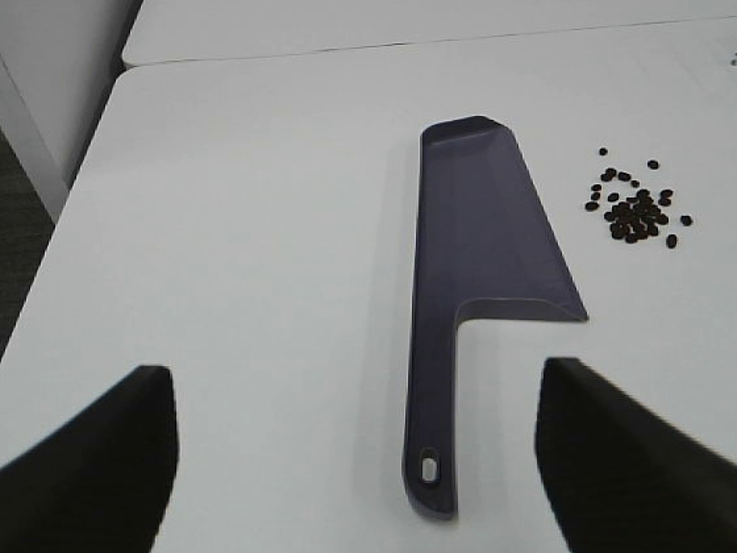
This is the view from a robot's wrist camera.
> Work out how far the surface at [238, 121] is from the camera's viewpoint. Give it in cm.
58.7
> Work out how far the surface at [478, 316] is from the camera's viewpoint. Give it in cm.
43.8
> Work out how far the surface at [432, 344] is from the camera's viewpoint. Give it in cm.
42.1
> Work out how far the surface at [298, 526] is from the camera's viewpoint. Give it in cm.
35.9
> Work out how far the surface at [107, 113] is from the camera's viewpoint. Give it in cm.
60.6
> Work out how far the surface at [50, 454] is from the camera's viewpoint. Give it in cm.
8.7
